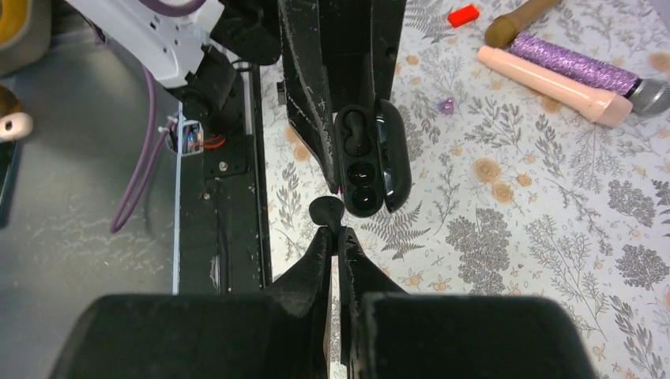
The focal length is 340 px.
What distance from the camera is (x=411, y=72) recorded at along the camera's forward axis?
1.925 ft

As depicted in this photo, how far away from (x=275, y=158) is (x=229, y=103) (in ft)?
0.370

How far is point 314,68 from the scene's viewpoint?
0.202m

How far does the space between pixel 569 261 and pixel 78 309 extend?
69.3 cm

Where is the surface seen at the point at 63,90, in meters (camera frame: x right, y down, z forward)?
(-0.522, -0.196, 0.642)

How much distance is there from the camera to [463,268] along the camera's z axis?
466 mm

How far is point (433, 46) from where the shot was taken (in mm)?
603

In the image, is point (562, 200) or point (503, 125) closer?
point (562, 200)

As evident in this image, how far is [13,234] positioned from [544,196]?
32.37 inches

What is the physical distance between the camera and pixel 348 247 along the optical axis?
0.375 feet

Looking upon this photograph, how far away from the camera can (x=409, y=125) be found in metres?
0.551

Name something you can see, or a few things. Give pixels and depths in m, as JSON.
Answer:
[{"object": "case", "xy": [371, 162], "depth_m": 0.200}, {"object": "glossy black earbud", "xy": [325, 212], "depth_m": 0.149}]

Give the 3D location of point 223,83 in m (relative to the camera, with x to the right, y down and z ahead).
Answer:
(-0.160, -0.153, 0.472)

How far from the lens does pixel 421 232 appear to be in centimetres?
48.8

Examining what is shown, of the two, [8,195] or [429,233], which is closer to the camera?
[429,233]

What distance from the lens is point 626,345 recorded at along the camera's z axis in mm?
416

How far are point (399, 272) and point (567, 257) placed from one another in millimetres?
228

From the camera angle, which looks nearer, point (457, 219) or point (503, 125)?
point (457, 219)
